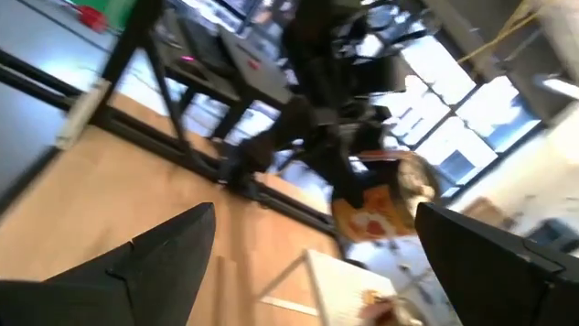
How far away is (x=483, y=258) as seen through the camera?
0.07 meters

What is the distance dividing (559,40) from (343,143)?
5.39m

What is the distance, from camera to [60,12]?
2.67m

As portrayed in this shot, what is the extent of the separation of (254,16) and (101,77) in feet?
9.46

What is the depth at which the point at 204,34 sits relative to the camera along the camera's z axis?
1.36 metres

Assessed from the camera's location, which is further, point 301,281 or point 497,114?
point 497,114

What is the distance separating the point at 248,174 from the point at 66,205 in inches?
15.54

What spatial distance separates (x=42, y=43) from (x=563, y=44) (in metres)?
5.85

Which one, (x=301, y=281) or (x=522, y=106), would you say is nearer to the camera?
(x=301, y=281)

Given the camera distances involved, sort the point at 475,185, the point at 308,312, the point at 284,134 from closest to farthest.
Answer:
1. the point at 284,134
2. the point at 308,312
3. the point at 475,185

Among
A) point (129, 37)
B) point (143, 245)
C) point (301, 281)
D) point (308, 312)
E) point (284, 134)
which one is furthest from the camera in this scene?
point (301, 281)

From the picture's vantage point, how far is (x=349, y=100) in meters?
0.31

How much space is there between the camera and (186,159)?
28.34 inches

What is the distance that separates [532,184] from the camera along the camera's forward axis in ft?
15.82

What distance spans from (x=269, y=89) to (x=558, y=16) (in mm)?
4527

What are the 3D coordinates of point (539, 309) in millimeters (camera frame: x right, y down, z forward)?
(52, 31, 60)

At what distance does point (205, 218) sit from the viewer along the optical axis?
95mm

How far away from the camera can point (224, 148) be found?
0.87 meters

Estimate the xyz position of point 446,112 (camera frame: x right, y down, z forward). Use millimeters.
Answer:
(2425, -782, 4485)

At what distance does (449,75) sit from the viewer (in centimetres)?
421.2

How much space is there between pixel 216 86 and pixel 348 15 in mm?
898

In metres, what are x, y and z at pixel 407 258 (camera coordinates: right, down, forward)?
(1.451, 1.173, 3.595)
